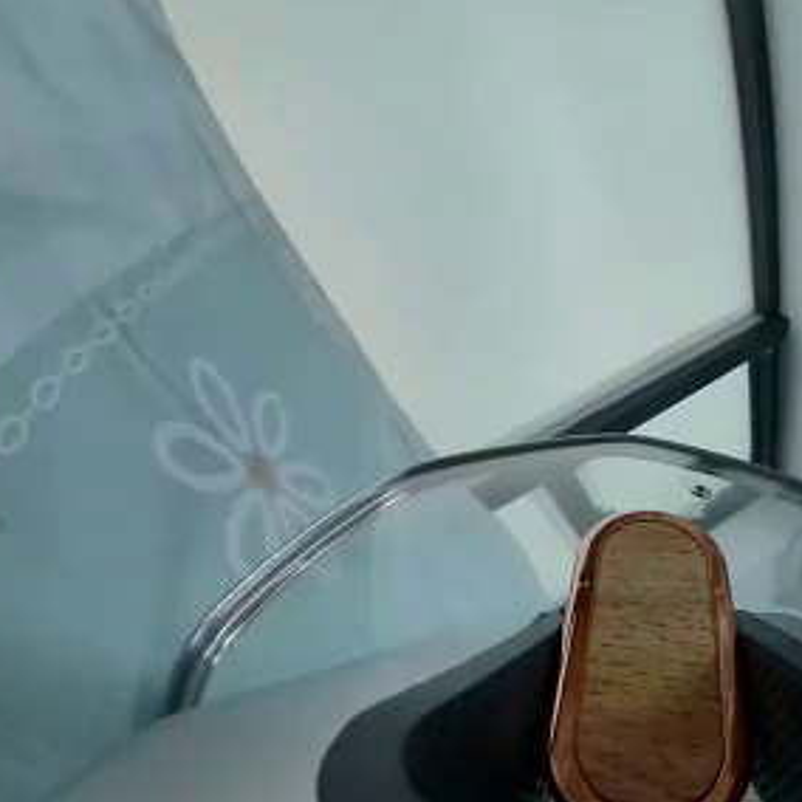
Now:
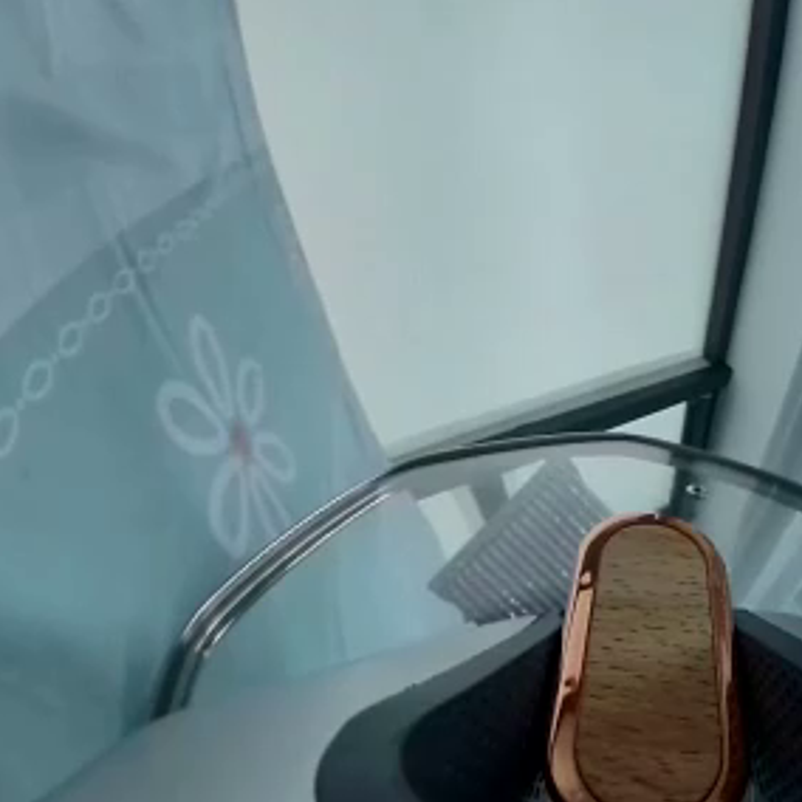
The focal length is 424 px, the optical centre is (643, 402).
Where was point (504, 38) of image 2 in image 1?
[471, 37]
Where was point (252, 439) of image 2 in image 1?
[276, 469]
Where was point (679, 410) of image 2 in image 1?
[742, 372]
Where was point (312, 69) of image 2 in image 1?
[294, 118]
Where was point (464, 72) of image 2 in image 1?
[441, 80]
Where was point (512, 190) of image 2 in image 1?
[520, 184]
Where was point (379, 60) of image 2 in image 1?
[356, 92]
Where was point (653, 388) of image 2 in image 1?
[711, 353]
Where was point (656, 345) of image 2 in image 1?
[705, 310]
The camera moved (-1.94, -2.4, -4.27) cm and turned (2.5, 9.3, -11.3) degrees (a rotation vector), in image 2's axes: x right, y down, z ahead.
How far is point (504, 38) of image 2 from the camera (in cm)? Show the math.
In image 1: (471, 37)
Lens distortion: too large to triangulate
Depth ~ 66.4 cm
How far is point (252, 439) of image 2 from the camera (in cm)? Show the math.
In image 1: (276, 469)
Lens distortion: too large to triangulate
Depth ~ 23.5 cm
